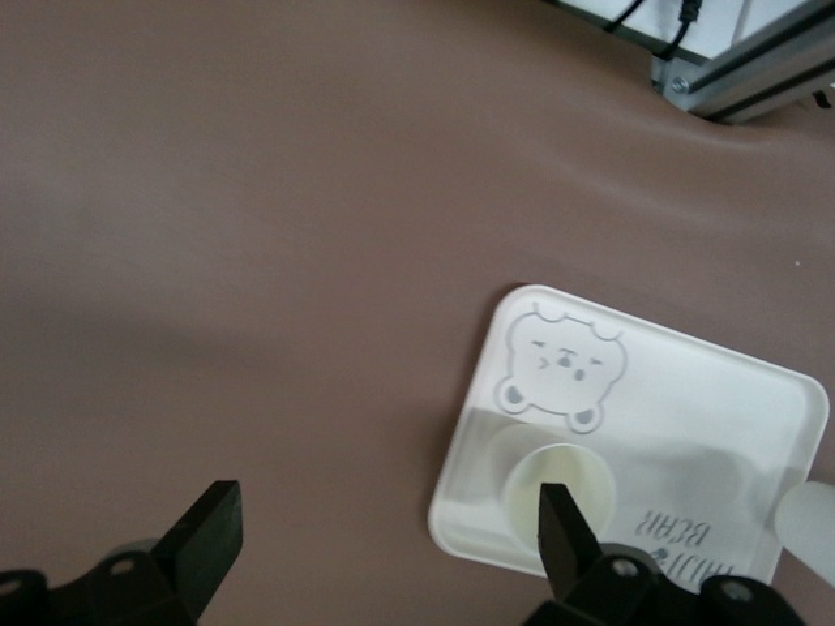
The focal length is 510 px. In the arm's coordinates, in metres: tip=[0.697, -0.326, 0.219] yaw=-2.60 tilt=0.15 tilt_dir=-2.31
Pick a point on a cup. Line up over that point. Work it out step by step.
Cup: pixel (531, 457)
Spot straight below the gripper: (366, 388)
Error right in the image ≈ 0.098 m
Error up in the image ≈ -0.032 m
Image right, in the arm's axes = (cos(yaw), sin(yaw)) = (cos(-2.60), sin(-2.60)) = (-0.857, -0.516)
Image up, in the arm's axes = (-sin(yaw), cos(yaw)) = (0.516, -0.857)
Move = error right · image right + error up · image up = 0.098 · (-0.857, -0.516) + (-0.032) · (0.516, -0.857) = (-0.100, -0.023) m
Goal = tip + move = (0.697, -0.326) + (-0.100, -0.023) = (0.597, -0.349) m
Distance to move = √((-0.100)² + (-0.023)²) = 0.103 m
Lined up already (within 0.02 m)? 0.103 ≥ 0.02, so no
